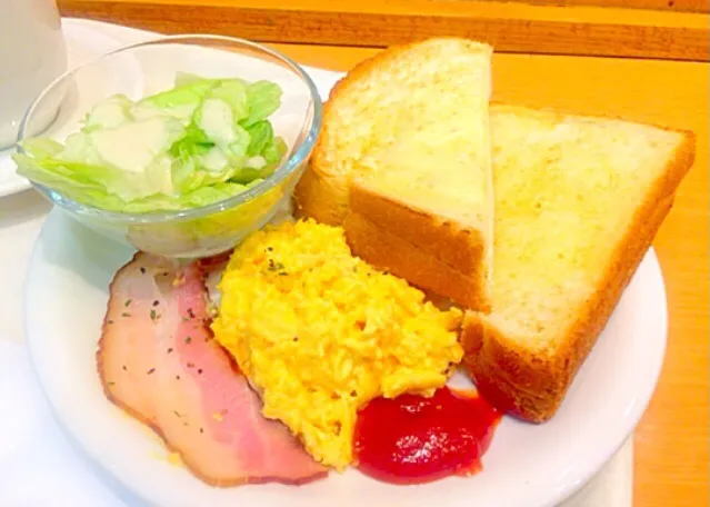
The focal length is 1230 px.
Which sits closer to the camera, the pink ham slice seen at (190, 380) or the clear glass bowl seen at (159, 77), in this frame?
The pink ham slice.

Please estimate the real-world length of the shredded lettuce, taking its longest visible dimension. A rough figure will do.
9 cm.

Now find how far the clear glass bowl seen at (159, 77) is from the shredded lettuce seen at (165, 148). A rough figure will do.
10 cm.

